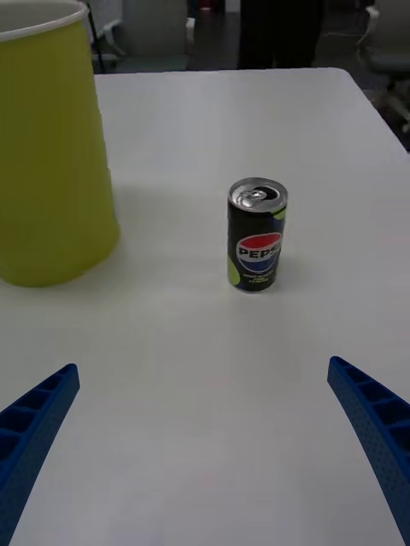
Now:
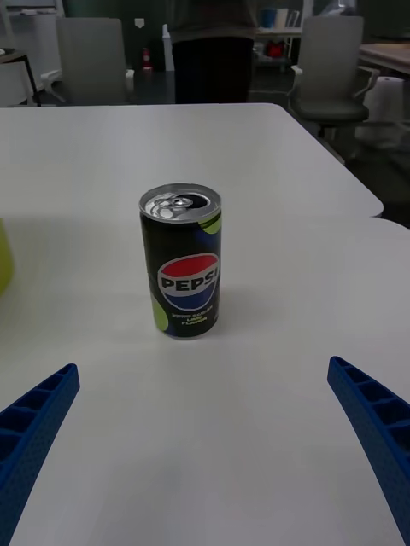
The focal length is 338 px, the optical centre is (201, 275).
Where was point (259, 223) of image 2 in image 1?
[314, 201]
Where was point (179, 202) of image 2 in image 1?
[257, 194]
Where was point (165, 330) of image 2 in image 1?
[236, 284]
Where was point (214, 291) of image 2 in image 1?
[276, 259]
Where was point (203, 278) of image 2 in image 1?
[269, 250]
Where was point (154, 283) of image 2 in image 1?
[232, 250]
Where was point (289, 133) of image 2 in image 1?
[351, 106]
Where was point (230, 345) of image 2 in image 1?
[283, 299]
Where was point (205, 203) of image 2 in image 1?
[276, 195]
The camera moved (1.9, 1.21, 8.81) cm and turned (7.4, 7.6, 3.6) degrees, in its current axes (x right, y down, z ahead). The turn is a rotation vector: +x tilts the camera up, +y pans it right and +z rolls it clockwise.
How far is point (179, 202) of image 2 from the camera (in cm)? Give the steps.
In image 1: (257, 194)
Lens distortion: small
With the camera's turn undone = (257, 194) rotated by (-7.4, -7.6, -3.6) degrees = (207, 238)
Disparity in y = 238 − 202 = 36 px
Pixels from centre = 238 − 275 = -37 px
Depth = (focal length × move down − pixels from centre × move ahead) / disparity = (338 × 1.21 − (-37) × 8.81) / 36 = (408.98 − (-325.97)) / 36 = 734.95 / 36 = 20.4 cm
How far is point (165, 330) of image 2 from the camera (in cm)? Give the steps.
In image 1: (236, 284)
Lens distortion: small
With the camera's turn undone = (236, 284) rotated by (-7.4, -7.6, -3.6) degrees = (193, 327)
Disparity in x = 193 − 165 = 28 px
Pixels from centre = 193 − 201 = -8 px
Depth = (focal length × move right − pixels from centre × move ahead) / disparity = (338 × 1.9 − (-8) × 8.81) / 28 = (642.2 − (-70.48)) / 28 = 712.68 / 28 = 25.5 cm
